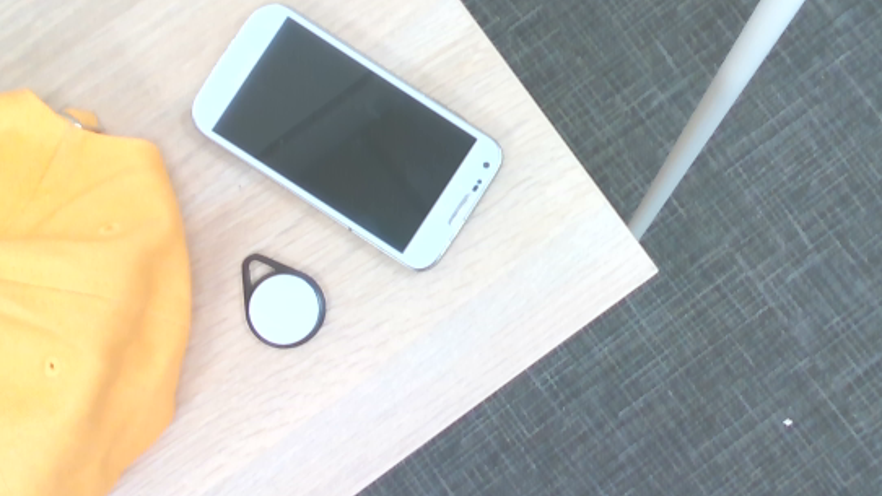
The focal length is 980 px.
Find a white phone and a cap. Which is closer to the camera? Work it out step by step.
White phone: at (345, 132), depth ≈ 46.9 cm
Cap: at (83, 345), depth ≈ 40.1 cm
Compare the depths: 40.1 < 46.9
Closer to the camera: cap
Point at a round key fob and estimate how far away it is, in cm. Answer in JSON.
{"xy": [285, 301], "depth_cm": 46.9}
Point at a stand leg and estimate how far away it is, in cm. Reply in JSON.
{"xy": [764, 28], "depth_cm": 56.6}
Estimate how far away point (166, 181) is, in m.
0.447
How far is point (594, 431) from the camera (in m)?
1.196
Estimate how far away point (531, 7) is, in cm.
126.1
